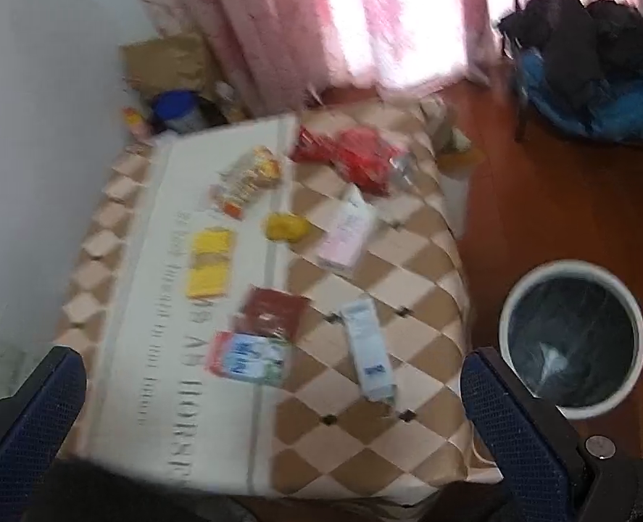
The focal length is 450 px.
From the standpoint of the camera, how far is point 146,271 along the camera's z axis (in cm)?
62.2

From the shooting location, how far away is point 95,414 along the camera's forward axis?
0.515 metres

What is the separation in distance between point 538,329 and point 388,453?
0.492 metres

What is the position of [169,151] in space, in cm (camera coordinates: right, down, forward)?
(-27.5, -19.6, 76.0)

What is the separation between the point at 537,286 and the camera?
2.181 feet

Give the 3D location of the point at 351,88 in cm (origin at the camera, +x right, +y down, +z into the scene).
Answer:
(10.7, -56.9, 140.4)

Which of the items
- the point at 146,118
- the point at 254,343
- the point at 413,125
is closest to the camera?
the point at 254,343

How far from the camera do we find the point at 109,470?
47.8 centimetres

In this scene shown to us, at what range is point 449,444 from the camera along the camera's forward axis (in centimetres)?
41.7

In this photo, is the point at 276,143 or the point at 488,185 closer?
the point at 276,143

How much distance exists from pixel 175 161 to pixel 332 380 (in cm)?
48.0

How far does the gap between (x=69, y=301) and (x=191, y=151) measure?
333mm

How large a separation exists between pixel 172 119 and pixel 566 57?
1.164 meters

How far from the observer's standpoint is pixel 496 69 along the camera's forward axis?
1.305 metres

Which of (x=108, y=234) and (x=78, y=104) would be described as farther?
(x=78, y=104)

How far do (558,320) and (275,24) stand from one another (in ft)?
3.222

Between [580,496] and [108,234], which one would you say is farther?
[108,234]

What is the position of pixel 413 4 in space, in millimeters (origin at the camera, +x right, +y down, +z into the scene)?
(267, -683, 1051)

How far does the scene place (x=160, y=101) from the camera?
52.47 inches

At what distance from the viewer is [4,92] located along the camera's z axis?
0.820 metres

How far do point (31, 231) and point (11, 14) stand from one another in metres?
0.574

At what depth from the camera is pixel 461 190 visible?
0.915 m

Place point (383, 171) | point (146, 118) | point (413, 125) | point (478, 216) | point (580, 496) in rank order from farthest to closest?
point (146, 118) > point (478, 216) > point (413, 125) > point (383, 171) > point (580, 496)
